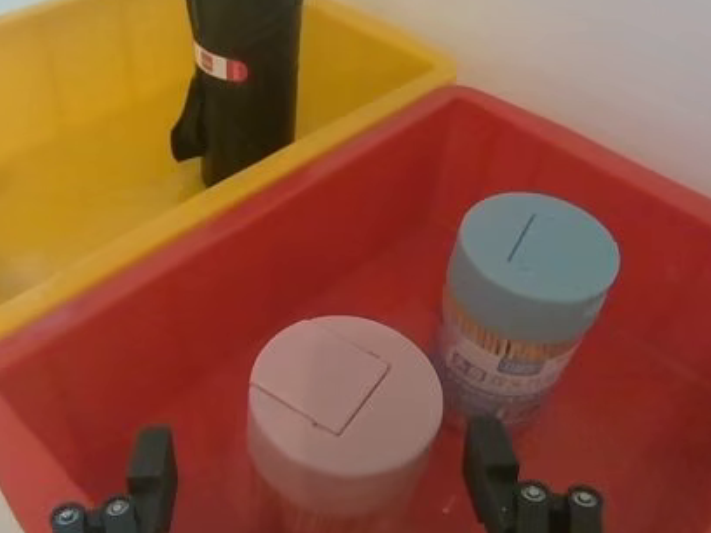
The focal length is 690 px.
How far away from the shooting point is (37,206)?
331 mm

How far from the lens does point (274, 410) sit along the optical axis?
6.30 inches

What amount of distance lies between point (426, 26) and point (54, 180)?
0.674 feet

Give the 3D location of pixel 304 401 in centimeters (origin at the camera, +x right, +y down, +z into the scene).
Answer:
(-1.2, 3.2, 16.2)

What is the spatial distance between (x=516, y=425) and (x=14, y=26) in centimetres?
28.6

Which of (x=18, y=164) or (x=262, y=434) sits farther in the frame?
(x=18, y=164)

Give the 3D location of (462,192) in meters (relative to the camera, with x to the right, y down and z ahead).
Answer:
(0.047, -0.033, 0.315)

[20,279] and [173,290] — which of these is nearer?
[173,290]

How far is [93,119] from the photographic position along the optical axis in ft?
1.198

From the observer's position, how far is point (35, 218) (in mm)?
325

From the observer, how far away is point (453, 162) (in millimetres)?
311

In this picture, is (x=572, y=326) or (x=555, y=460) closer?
(x=572, y=326)

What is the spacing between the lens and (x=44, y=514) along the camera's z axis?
0.155 meters

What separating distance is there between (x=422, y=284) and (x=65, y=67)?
0.212 metres

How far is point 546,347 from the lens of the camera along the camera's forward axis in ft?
0.701

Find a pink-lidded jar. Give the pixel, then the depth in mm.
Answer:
(344, 406), 162 mm

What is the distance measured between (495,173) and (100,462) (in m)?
0.198

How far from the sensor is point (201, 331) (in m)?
0.242
